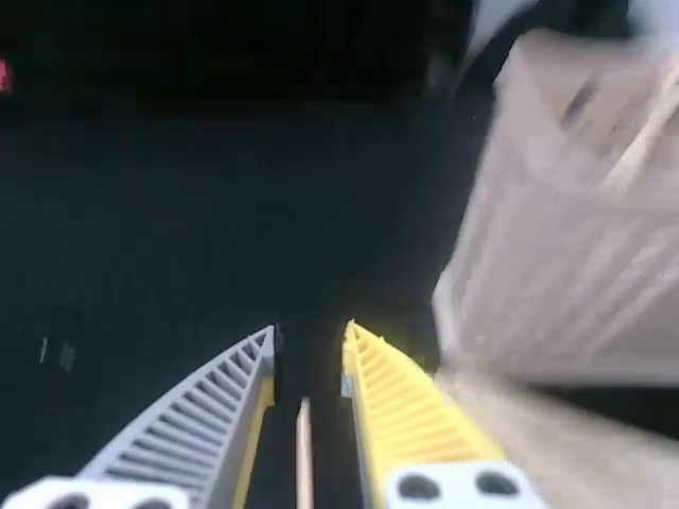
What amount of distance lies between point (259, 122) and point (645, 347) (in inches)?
12.01

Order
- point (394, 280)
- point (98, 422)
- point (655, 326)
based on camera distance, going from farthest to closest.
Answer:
point (394, 280) → point (98, 422) → point (655, 326)

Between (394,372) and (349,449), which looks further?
(349,449)

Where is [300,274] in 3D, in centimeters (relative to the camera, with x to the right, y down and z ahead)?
(-1.7, 1.6, 30.2)

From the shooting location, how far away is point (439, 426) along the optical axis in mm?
87

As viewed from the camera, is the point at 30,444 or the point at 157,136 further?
the point at 157,136

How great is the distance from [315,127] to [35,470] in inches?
11.49

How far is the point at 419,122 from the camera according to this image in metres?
0.397

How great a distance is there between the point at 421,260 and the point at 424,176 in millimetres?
80

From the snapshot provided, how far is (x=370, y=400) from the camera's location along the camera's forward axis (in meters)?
0.098

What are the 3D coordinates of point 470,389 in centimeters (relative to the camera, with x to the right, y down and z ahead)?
(7.6, 7.5, 25.7)

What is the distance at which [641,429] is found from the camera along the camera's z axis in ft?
0.801

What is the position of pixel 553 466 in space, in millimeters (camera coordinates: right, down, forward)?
(109, 105, 233)

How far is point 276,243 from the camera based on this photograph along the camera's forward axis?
1.047 feet

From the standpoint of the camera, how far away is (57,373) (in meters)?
0.264

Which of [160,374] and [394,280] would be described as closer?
[160,374]

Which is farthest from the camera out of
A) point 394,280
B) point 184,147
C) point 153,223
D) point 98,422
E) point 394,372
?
point 184,147

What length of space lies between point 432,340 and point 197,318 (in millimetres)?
136

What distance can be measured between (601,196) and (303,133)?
25.7 cm

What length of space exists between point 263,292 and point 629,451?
209 mm

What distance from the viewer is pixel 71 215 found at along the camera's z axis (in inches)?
13.31

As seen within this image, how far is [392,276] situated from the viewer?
301 mm

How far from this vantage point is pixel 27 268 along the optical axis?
0.310 m
